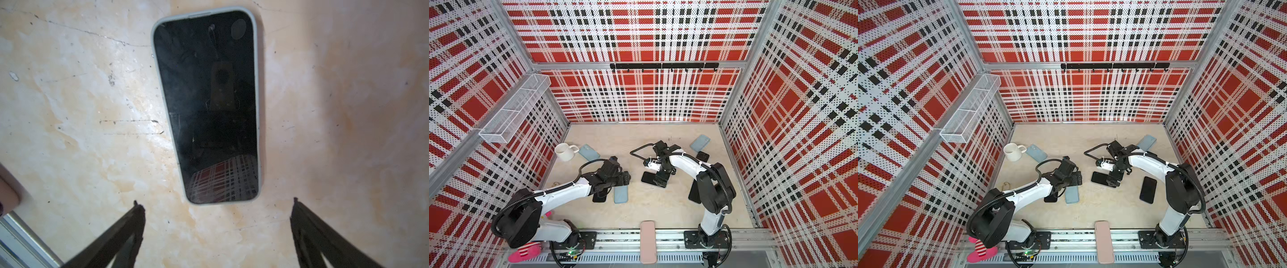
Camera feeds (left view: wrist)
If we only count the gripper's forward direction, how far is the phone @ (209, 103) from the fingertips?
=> 56 mm.
